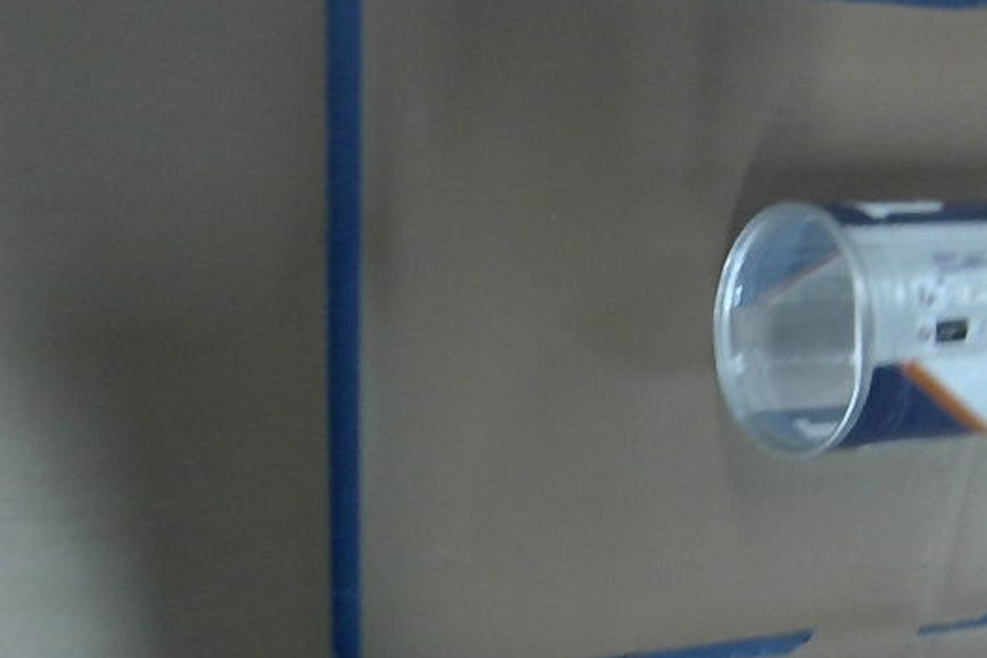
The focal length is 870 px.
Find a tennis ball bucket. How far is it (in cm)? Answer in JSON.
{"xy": [905, 319], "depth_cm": 24.0}
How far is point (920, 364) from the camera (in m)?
0.244
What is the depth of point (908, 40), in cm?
28.6
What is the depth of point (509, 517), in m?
0.303
